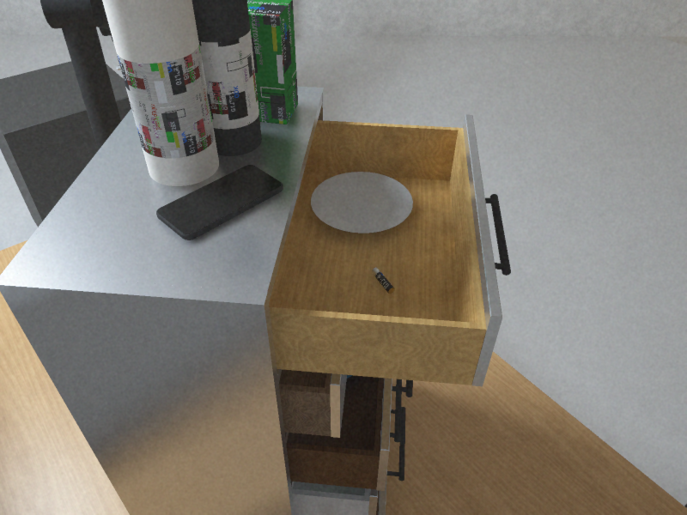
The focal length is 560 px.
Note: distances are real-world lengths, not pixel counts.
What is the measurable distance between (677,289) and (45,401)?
2.485 m

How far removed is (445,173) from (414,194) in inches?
2.68

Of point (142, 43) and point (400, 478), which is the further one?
point (400, 478)

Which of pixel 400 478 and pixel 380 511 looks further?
pixel 400 478

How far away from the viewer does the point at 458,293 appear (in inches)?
29.46

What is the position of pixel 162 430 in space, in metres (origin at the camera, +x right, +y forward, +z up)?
(-0.233, 0.727, -0.223)

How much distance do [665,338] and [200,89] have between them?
7.472ft

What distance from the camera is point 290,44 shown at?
766 millimetres

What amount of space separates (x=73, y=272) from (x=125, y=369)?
0.132 m

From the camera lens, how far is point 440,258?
79.8cm

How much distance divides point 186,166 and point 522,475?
92.8 centimetres

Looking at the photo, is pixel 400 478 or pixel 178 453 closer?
pixel 178 453

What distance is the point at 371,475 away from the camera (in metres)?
0.812

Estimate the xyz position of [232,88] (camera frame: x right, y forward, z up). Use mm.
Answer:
(-134, 681, 204)

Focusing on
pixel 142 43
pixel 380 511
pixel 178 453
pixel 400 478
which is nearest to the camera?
pixel 142 43

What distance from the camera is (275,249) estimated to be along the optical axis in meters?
0.606

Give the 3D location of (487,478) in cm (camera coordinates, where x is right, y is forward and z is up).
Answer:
(29.5, 115.9, -45.4)

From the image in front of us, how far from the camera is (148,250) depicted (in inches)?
23.77

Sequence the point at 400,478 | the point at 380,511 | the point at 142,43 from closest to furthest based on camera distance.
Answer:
1. the point at 142,43
2. the point at 380,511
3. the point at 400,478

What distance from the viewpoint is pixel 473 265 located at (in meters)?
0.649

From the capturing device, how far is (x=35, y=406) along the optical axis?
127.9 cm

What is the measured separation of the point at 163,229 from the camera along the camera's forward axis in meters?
0.629

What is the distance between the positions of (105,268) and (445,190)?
1.793 feet
